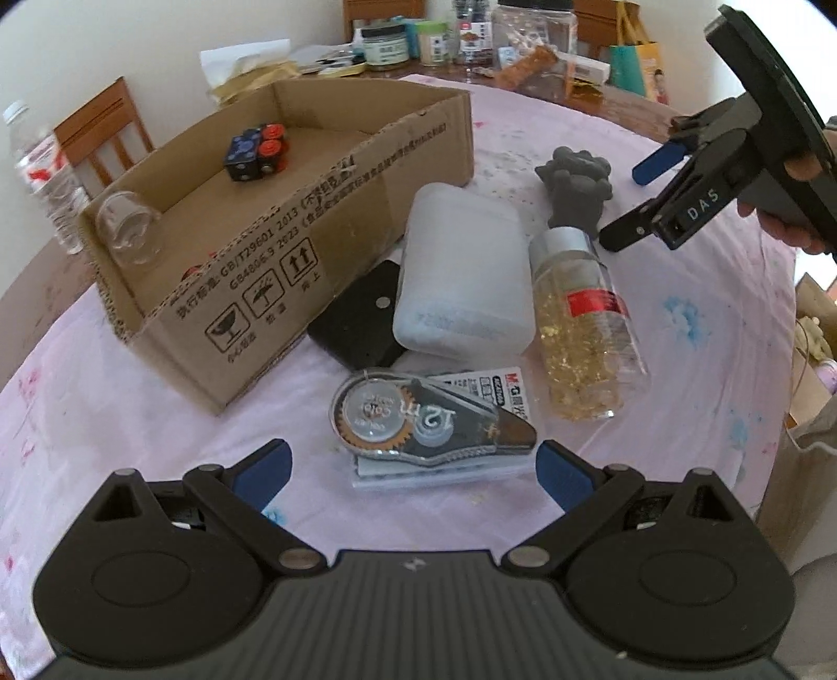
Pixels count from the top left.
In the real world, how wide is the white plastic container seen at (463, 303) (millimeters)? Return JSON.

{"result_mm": 59}

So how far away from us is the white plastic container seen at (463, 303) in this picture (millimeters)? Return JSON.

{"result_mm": 161}

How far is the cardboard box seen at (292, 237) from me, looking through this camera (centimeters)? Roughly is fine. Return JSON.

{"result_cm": 17}

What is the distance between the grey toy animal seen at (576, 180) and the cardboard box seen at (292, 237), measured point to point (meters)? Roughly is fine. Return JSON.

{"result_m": 0.18}

